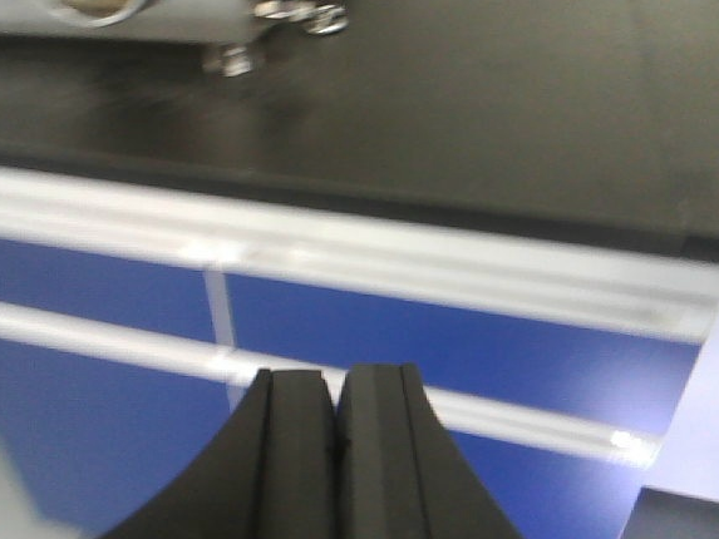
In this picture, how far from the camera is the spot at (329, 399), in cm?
10.7 centimetres.
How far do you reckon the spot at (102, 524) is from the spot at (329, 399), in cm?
98.3 centimetres.
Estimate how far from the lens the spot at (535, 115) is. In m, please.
0.527 metres.
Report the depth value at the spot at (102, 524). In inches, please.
36.9 inches.
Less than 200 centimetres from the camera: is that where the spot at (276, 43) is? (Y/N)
Y.
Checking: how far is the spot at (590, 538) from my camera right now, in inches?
25.3 inches.
